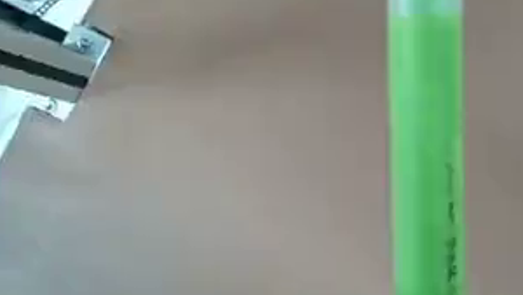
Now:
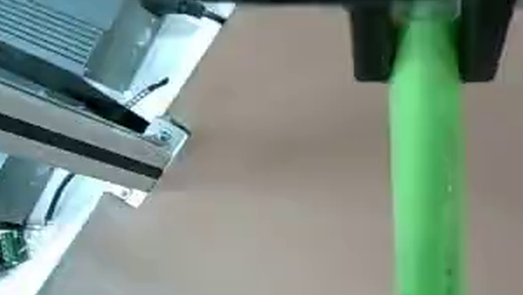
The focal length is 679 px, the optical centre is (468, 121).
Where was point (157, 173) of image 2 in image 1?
[83, 82]
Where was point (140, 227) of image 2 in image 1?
[68, 142]
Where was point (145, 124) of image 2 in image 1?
[62, 33]
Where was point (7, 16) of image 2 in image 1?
out of view
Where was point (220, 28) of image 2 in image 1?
out of view
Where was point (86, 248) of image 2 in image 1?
[15, 166]
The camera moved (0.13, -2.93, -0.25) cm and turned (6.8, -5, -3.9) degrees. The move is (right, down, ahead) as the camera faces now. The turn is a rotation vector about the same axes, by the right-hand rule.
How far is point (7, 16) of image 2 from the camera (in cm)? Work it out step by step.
Same point in image 1: out of view, so can't triangulate
Depth by eye ≈ 62.2 cm
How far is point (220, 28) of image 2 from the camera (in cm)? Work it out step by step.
Same point in image 1: out of view, so can't triangulate
Depth by eye ≈ 61.5 cm
